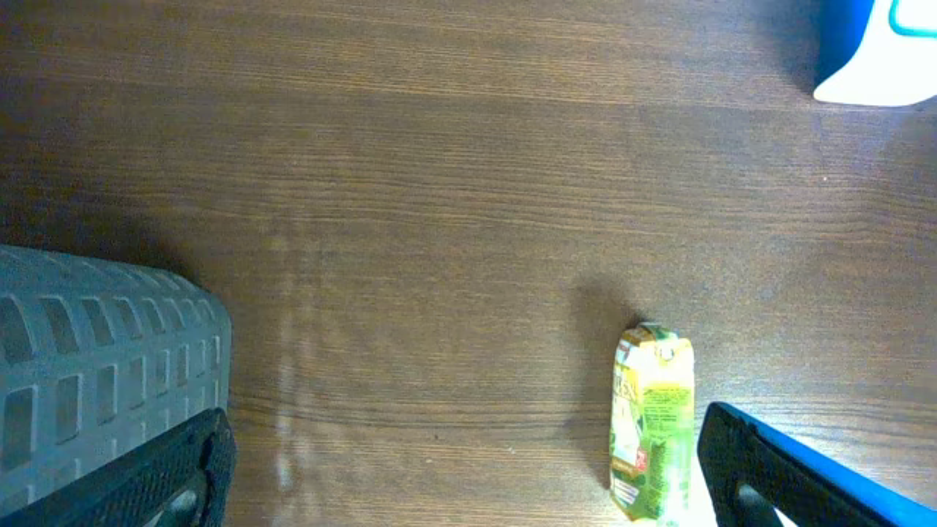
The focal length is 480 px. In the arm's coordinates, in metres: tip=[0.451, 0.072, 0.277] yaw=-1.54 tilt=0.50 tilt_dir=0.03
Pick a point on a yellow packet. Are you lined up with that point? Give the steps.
Yellow packet: pixel (652, 397)
Going straight down, the gripper lands at: (468, 322)
Offset right in the image: about 0.127 m
Offset up in the image: about -0.045 m
Image right, in the arm's axes = (cos(yaw), sin(yaw)) = (cos(-1.54), sin(-1.54)) = (0.031, -1.000)
Image up, in the arm's axes = (-sin(yaw), cos(yaw)) = (1.000, 0.031)
Move = offset right * image right + offset up * image up = 0.127 * (0.031, -1.000) + (-0.045) * (1.000, 0.031) = (-0.041, -0.128) m
Target = tip + move = (0.451, 0.072) + (-0.041, -0.128) = (0.410, -0.056) m
Distance to move = sqrt((-0.041)^2 + (-0.128)^2) = 0.134 m
Lined up (within 0.02 m)? 0.134 >= 0.02, so no
